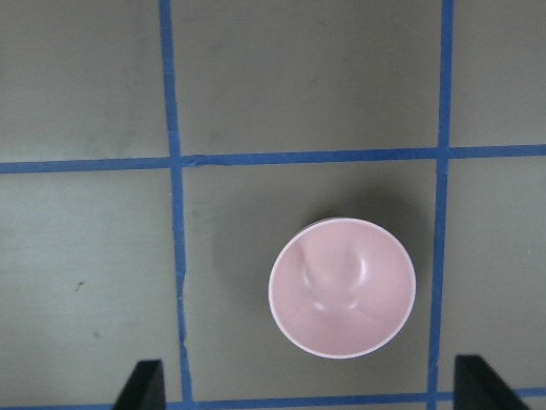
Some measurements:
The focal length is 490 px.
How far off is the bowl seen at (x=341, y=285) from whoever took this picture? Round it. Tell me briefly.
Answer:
The distance between the lens and the bowl seen at (x=341, y=285) is 45 cm.
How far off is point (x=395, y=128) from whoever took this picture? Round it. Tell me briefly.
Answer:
The distance between the lens and point (x=395, y=128) is 42 cm.
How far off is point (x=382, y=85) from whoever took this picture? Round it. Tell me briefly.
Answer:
The distance between the lens and point (x=382, y=85) is 42 cm.
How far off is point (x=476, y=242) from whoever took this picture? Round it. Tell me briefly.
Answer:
The distance between the lens and point (x=476, y=242) is 45 cm.
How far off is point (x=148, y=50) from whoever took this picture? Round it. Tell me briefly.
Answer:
The distance between the lens and point (x=148, y=50) is 41 cm.
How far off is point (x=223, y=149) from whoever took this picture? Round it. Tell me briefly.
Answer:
The distance between the lens and point (x=223, y=149) is 43 cm.
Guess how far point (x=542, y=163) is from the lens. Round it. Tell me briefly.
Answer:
Point (x=542, y=163) is at a depth of 43 cm.
